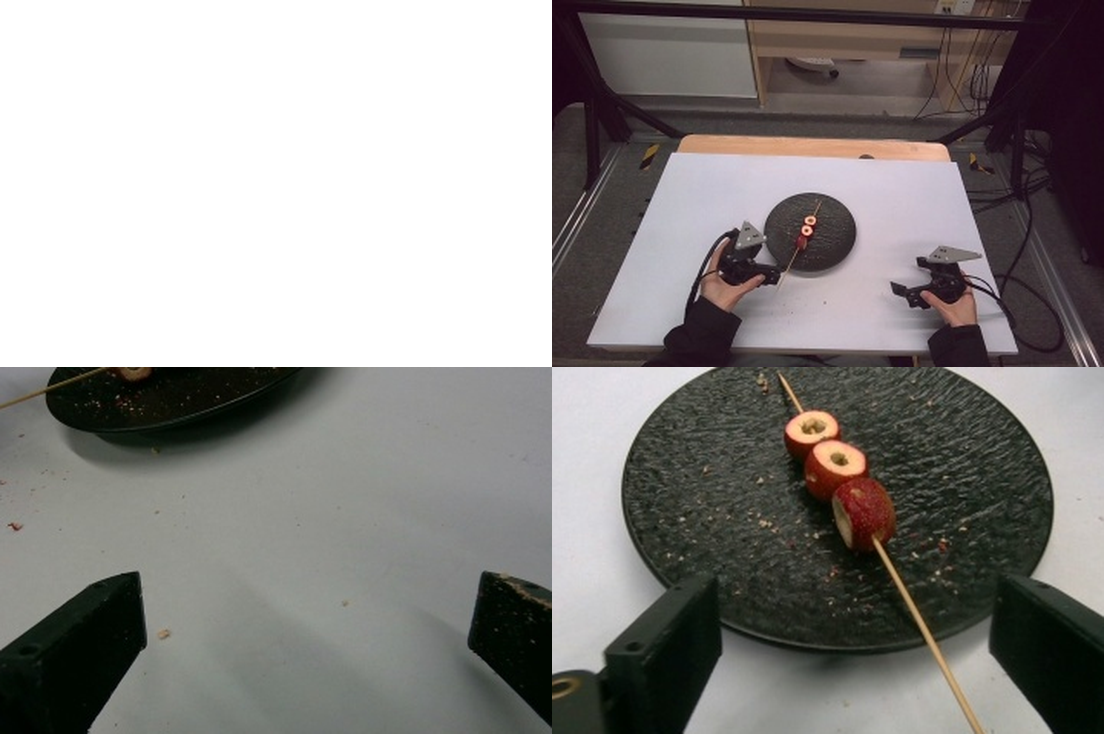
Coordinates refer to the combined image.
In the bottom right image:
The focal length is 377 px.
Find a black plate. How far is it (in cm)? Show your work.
Pixel: (708, 497)
Edge pixels: (623, 509), (1053, 509)
Size in the image = 1053 - 623 = 430 px
Real size ≈ 19.5 cm
Distance from the camera = focal length · real size / size in the image = 377 · 19.5 / 430 = 17.1 cm
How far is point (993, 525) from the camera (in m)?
0.177
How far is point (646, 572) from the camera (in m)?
0.178
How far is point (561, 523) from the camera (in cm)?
19.2
